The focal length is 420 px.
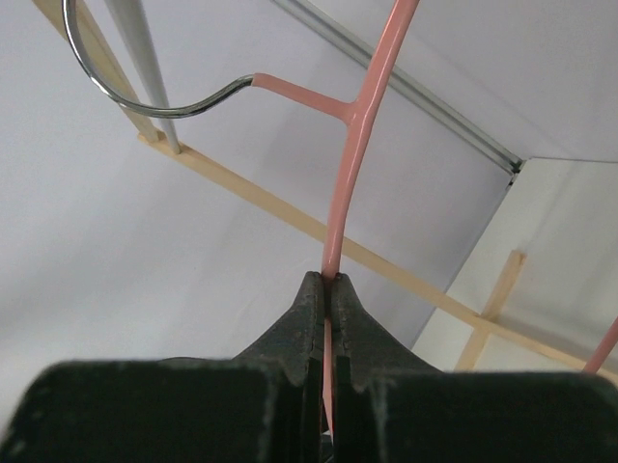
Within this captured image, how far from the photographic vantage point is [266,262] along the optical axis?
0.826 meters

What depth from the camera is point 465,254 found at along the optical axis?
89.7 centimetres

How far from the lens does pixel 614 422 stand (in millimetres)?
30

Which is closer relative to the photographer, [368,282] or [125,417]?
[125,417]

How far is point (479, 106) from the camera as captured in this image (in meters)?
0.705

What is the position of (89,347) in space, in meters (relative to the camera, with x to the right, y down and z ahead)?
(-0.412, 0.219, 0.803)

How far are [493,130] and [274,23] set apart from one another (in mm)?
448

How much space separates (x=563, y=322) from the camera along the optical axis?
1.835ft

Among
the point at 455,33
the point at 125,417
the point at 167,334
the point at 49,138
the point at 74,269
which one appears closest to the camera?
the point at 125,417

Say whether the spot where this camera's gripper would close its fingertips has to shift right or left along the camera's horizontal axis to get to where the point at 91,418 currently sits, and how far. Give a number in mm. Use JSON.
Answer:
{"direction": "left", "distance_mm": 24}

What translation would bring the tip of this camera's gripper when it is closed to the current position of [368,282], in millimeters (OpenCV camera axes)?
(119, 90, 725)

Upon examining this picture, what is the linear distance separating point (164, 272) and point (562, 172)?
29.02 inches

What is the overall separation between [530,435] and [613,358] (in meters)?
0.584

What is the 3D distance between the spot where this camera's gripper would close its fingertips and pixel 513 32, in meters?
0.452

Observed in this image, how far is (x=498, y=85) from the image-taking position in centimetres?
59.1

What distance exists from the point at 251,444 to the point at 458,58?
65.7 centimetres

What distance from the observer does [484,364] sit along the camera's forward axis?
654 millimetres

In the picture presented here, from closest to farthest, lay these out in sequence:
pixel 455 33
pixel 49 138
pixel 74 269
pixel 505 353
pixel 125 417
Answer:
pixel 125 417, pixel 455 33, pixel 505 353, pixel 49 138, pixel 74 269

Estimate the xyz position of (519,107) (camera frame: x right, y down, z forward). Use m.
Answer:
(0.323, -0.191, 0.618)

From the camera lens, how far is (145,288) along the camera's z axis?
796 millimetres

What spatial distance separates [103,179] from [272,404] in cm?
79.8

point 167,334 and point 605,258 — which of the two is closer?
point 605,258

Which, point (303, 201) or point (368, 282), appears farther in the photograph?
point (368, 282)

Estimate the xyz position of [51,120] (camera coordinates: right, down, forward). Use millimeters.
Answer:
(-424, -184, 707)

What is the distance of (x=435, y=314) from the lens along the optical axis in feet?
2.718

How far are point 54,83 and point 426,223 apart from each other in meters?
0.718

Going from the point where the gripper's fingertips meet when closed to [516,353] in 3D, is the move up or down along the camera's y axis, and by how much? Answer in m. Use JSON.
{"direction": "down", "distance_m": 0.167}
